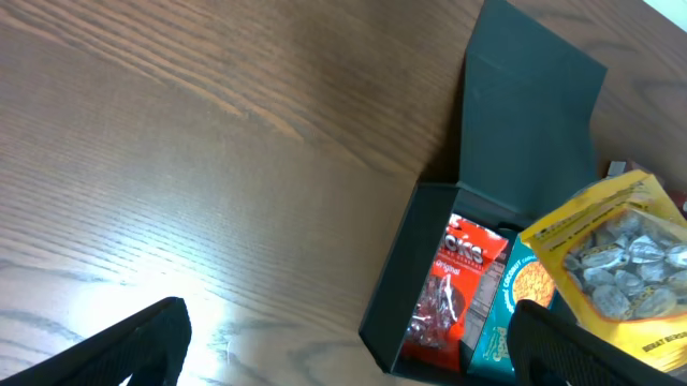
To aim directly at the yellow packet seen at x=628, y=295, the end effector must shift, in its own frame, down.
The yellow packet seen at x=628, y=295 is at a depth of 233 mm.
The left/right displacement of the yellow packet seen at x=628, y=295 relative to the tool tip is 192 mm right.
